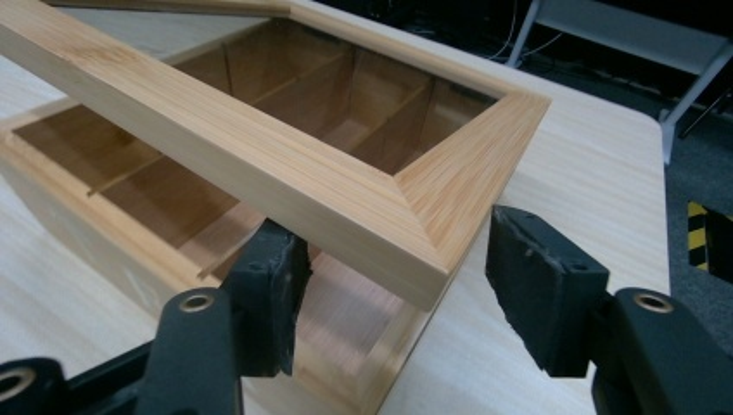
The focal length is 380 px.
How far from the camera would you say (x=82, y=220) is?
15.5cm

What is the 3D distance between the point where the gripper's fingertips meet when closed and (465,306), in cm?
14.1

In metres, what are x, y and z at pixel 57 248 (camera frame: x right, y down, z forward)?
(-0.185, 0.025, 0.223)

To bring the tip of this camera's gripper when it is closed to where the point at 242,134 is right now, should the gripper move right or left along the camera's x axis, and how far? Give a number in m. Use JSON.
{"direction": "left", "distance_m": 0.040}

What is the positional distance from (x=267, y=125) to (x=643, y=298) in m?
0.09

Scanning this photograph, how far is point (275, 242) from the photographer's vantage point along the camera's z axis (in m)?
0.08

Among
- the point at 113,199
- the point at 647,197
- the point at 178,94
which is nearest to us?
the point at 178,94

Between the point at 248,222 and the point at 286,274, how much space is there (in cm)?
18.6

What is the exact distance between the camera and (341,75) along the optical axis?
29.2 cm

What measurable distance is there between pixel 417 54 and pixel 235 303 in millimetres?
252

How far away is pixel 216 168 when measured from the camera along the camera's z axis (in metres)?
0.10

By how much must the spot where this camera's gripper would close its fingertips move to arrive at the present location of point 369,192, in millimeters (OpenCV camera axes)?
(-8, -10, -25)

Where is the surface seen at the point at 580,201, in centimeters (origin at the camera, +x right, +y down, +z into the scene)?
(18.0, -0.5, 31.4)

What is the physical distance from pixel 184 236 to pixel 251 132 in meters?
0.16

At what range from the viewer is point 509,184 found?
0.32 m

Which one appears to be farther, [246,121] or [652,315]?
[246,121]

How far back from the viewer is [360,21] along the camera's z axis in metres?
0.53

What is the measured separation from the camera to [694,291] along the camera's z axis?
3.524 feet

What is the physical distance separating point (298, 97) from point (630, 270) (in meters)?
0.27

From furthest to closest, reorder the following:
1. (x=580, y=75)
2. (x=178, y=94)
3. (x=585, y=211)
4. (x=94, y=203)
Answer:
(x=580, y=75) → (x=585, y=211) → (x=94, y=203) → (x=178, y=94)

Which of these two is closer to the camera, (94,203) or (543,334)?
(543,334)

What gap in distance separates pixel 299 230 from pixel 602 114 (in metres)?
0.45

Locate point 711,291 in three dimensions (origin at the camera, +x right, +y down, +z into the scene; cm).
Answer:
(99.9, 24.4, 108.0)

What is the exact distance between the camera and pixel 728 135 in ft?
5.70

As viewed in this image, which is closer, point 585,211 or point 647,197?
point 585,211

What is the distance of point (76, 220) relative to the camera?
6.36 inches

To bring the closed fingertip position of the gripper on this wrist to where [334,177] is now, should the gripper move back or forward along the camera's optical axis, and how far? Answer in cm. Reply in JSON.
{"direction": "back", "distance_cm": 2.3}
